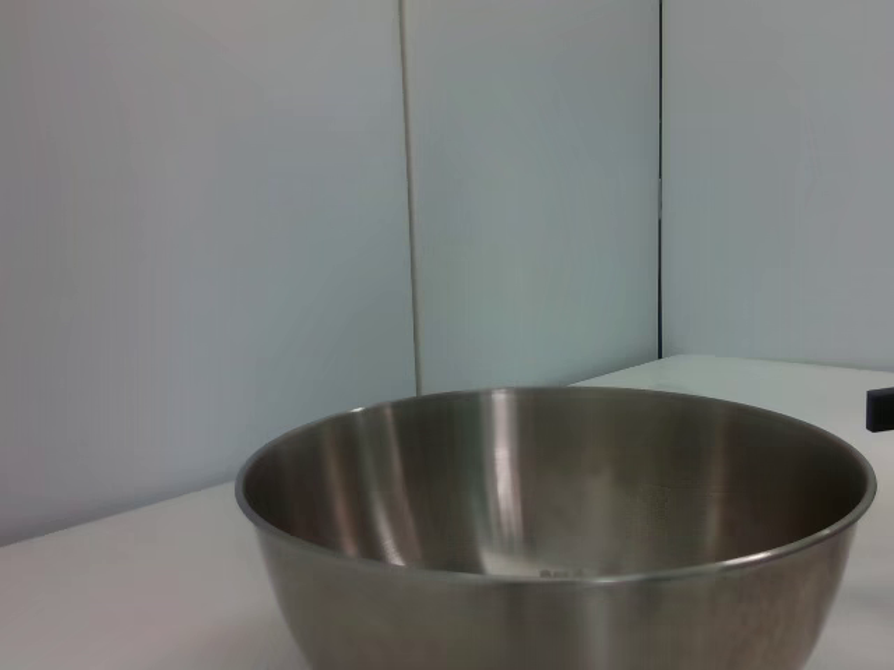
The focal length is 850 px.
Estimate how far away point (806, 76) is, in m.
0.805
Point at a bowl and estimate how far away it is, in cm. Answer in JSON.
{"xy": [559, 531], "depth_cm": 39.1}
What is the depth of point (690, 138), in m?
0.901
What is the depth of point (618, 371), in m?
0.875
